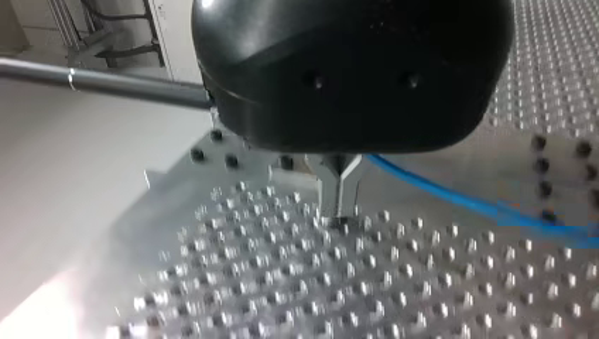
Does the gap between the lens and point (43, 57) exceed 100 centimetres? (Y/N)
Y
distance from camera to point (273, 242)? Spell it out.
twenty-five centimetres
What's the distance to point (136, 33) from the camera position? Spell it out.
two hundred eight centimetres
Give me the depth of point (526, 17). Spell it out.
fifty-five centimetres
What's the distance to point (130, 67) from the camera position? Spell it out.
two hundred sixteen centimetres
